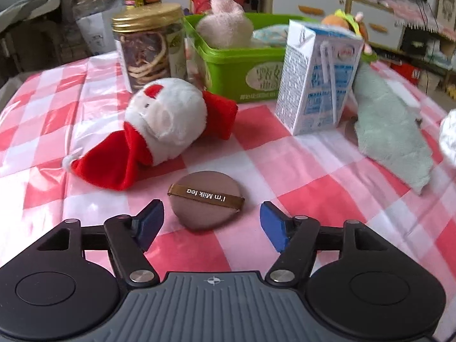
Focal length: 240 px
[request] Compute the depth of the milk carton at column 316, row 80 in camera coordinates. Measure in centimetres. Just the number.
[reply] 18.9
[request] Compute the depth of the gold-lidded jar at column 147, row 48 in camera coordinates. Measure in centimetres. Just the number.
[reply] 23.2
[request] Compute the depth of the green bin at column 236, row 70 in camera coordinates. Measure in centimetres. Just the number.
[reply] 23.8
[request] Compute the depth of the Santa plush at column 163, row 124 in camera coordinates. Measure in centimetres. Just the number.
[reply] 17.6
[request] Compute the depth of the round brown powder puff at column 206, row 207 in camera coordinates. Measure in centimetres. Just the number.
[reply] 16.4
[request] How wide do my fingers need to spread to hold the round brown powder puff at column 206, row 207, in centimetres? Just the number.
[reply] 5.3
